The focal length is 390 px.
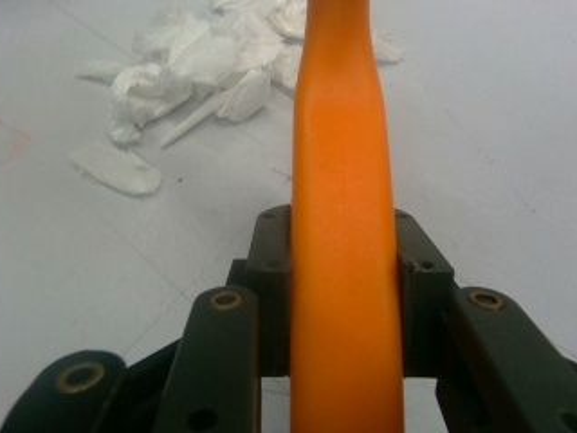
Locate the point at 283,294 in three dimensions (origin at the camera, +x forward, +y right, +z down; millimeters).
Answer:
(77, -1, 15)

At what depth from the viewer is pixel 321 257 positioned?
0.272ft

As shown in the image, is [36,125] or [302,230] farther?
[36,125]

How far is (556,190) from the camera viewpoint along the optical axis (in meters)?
0.205

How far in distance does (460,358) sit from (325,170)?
4.7cm

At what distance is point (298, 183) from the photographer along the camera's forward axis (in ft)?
0.299

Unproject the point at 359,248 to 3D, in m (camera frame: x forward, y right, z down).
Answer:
(0.083, 0.015, 0.007)

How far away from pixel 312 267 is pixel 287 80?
7.69 inches

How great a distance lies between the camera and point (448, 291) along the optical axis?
76 mm

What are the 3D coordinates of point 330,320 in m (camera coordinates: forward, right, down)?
(0.078, 0.008, 0.021)

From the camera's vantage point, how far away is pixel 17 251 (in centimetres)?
21.5

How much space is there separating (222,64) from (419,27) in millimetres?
142

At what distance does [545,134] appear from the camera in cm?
22.1

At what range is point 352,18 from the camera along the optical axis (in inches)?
4.28

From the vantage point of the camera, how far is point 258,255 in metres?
0.083

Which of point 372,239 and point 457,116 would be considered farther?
point 457,116

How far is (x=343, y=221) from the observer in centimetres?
8.6

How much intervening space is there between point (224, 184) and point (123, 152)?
0.224 feet

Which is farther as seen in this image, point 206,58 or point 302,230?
point 206,58

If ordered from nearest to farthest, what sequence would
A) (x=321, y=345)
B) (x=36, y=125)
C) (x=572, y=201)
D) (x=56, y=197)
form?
(x=321, y=345)
(x=572, y=201)
(x=56, y=197)
(x=36, y=125)

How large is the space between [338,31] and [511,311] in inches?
3.23

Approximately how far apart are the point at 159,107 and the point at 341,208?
7.51 inches

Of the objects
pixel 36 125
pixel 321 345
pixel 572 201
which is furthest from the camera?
pixel 36 125
